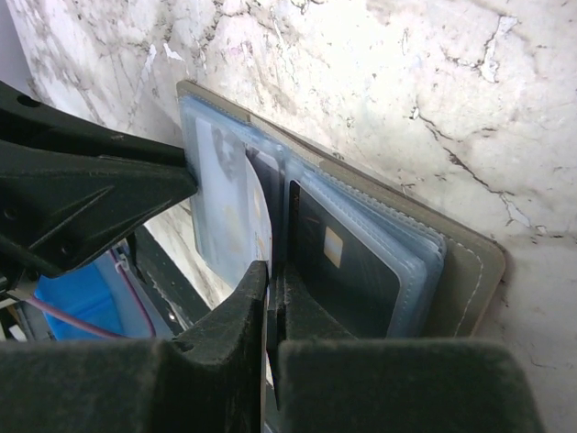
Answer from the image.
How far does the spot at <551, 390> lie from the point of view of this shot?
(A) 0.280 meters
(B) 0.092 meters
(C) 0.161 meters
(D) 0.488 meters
(B)
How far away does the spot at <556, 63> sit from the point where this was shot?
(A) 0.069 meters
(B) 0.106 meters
(A)
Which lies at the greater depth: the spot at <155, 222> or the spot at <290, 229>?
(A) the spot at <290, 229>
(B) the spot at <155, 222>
(B)
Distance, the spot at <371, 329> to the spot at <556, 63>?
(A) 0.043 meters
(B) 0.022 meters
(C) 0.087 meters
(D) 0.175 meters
(C)
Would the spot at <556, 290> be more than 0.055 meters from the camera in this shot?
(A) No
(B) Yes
(B)
